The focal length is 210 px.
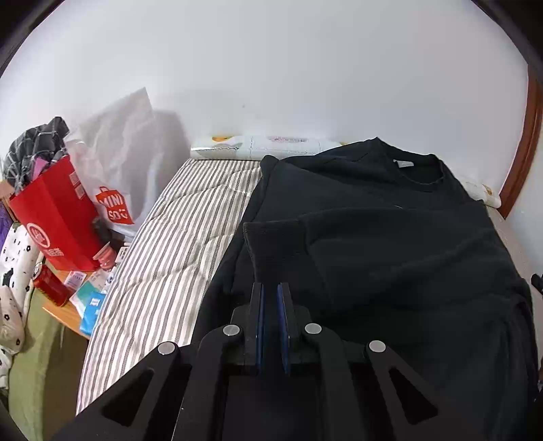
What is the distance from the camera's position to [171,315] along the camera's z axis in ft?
0.559

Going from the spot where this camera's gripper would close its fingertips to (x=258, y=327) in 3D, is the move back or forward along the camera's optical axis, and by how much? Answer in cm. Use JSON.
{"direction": "back", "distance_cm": 5.2}

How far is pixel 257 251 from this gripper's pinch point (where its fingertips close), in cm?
3.1

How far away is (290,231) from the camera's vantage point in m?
0.165

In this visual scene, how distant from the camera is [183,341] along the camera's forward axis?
0.154m

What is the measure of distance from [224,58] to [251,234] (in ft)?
1.129

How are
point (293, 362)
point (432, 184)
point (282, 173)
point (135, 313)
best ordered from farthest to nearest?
point (432, 184), point (282, 173), point (135, 313), point (293, 362)

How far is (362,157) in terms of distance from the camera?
312mm

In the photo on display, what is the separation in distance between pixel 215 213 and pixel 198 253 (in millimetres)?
66

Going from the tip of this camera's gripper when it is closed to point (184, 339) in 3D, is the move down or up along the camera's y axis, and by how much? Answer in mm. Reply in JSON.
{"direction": "down", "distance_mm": 56}

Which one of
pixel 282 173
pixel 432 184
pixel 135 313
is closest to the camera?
pixel 135 313

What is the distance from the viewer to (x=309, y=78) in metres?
0.291

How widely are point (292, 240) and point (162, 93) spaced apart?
15.75 inches

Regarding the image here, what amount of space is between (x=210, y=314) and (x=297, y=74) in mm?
385

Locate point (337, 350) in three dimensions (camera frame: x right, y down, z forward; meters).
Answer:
(0.024, 0.041, 0.063)

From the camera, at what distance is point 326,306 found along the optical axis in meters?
0.132

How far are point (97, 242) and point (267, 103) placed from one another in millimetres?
479

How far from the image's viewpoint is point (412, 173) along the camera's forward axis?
31.7 centimetres

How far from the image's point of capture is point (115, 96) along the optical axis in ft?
0.967

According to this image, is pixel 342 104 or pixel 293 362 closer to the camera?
pixel 293 362

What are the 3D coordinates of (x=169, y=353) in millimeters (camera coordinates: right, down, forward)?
(-36, 43, 61)

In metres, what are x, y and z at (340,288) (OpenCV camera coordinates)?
(0.050, 0.037, 0.137)

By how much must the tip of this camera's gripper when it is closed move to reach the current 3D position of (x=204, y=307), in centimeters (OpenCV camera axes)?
(-4.9, 2.0, 1.7)

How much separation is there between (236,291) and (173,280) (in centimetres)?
8.2

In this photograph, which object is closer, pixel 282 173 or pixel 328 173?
pixel 282 173

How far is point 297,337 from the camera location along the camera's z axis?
0.072 meters

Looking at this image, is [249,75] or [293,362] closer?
[293,362]
